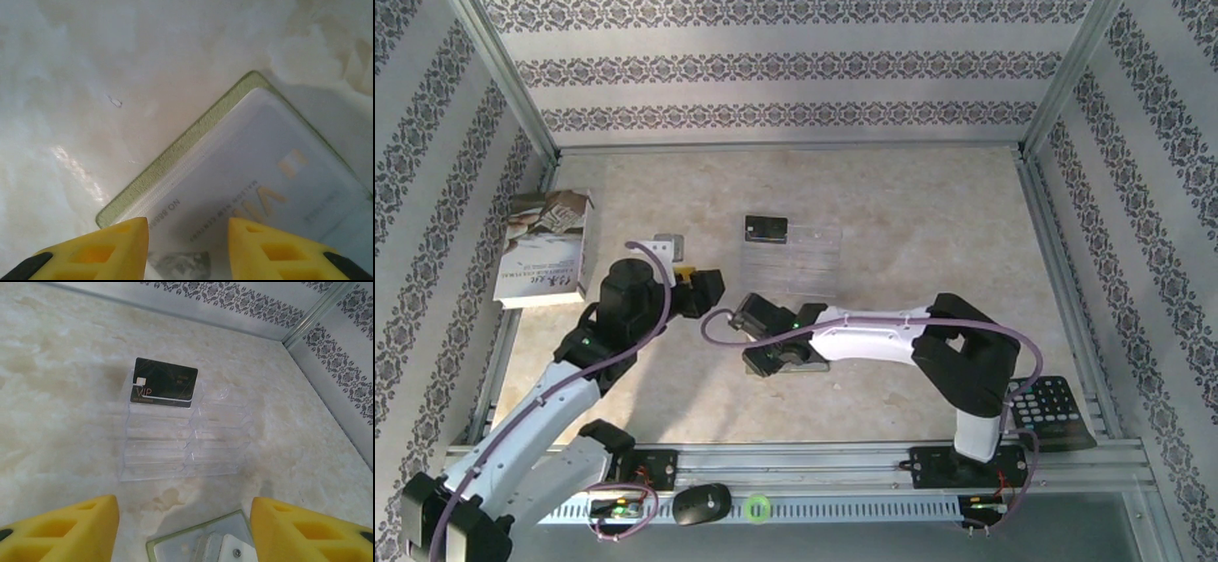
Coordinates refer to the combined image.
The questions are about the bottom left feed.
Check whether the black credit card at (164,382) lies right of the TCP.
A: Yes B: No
B
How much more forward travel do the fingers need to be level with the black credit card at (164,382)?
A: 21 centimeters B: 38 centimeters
A
